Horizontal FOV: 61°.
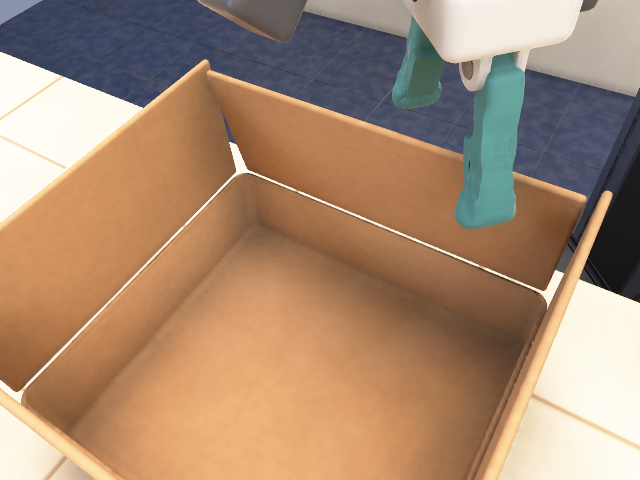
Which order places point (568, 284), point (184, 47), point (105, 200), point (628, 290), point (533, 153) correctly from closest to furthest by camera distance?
1. point (568, 284)
2. point (105, 200)
3. point (628, 290)
4. point (533, 153)
5. point (184, 47)

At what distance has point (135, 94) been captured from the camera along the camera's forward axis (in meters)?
2.020

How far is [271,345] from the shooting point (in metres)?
0.362

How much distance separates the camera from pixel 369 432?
0.321 metres

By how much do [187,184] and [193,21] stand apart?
2.227 meters

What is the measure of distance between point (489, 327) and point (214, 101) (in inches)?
8.88

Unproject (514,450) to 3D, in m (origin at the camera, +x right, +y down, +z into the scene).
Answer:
(0.111, 0.120, 0.312)

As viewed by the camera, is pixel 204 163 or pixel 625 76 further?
pixel 625 76

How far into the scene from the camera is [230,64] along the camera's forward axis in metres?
2.103

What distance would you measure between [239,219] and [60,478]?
0.200 meters

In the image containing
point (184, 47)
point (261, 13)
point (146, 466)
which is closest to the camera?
point (261, 13)

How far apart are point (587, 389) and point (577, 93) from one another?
177.7 cm

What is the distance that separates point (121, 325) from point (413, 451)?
0.190 metres

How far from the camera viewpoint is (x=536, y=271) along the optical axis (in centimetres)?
29.3

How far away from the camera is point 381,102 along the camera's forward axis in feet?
6.206

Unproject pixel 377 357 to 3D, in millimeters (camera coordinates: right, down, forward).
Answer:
(37, 76, 351)

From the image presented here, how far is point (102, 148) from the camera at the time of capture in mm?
275

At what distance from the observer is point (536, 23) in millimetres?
176

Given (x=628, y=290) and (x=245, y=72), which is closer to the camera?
(x=628, y=290)

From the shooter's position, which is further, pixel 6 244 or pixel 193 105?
pixel 193 105

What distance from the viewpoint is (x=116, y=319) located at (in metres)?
0.330

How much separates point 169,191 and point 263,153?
0.211ft

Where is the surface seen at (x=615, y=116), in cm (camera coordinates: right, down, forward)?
(95.4, -39.9, 176.4)
